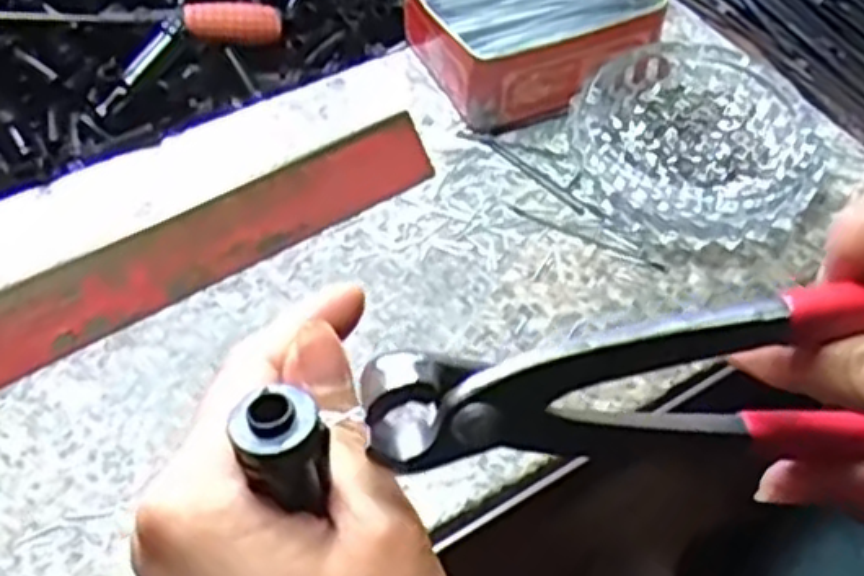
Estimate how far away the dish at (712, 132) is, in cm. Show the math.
Edge pixels: (570, 144), (824, 144)
Real size ~ 12.8 cm
Size in pixels = 824 - 570 = 254 px
Focal length ~ 980 px
Distance = focal length * real size / size in pixels = 980 * 12.8 / 254 = 49.4 cm
